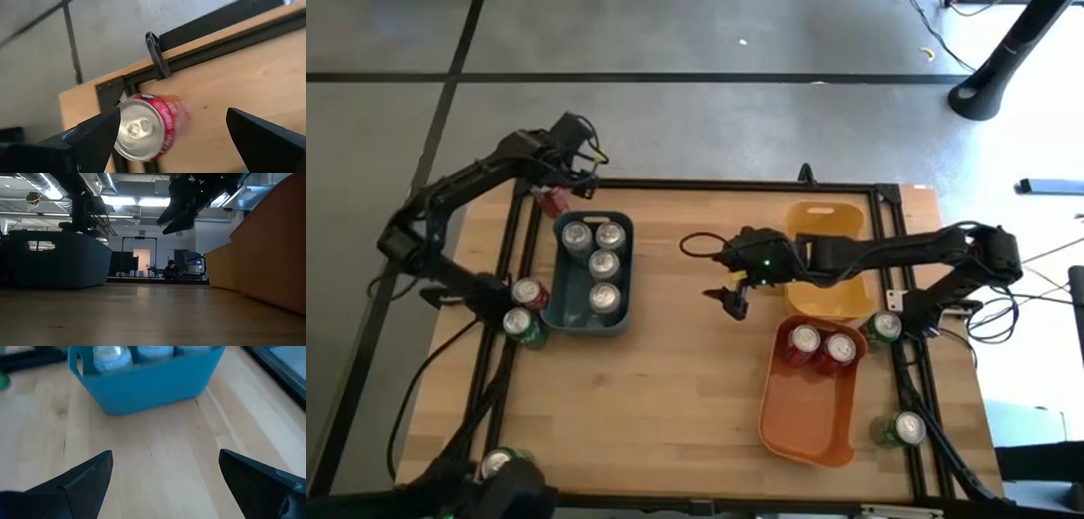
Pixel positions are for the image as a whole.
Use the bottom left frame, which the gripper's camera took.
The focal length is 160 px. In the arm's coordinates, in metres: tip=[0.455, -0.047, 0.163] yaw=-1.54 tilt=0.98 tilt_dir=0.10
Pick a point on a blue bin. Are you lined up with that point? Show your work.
Blue bin: at (149, 381)
Going straight down, the gripper lands at: (168, 505)
Offset right in the image ≈ -0.024 m
Offset up in the image ≈ 0.174 m
Image right, in the arm's axes = (cos(yaw), sin(yaw)) = (cos(-1.54), sin(-1.54)) = (0.031, -1.000)
Image up, in the arm's axes = (-sin(yaw), cos(yaw)) = (1.000, 0.031)
Move = offset right * image right + offset up * image up = -0.024 * (0.031, -1.000) + 0.174 * (1.000, 0.031) = (0.173, 0.029) m
Target = tip + move = (0.455, -0.047) + (0.173, 0.029) = (0.628, -0.018) m
Length of the move = sqrt(0.173^2 + 0.029^2) = 0.175 m
Lined up (within 0.02 m)? 0.175 >= 0.02, so no
